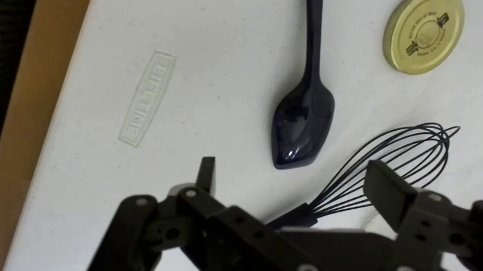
1. For a 3.5 cm opening, is the label narrow enough?
yes
2. Work out how far the spatula near (303, 124) is from the label near (148, 99). Answer in a sentence.
The distance is about 12.3 cm.
3. how far is it the tabletop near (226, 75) to the gold lid near (424, 36)
Tell me briefly.
Somewhere around 16.5 cm.
4. Quick question, how long is the label? Answer in a sentence.
It's 7.5 cm long.
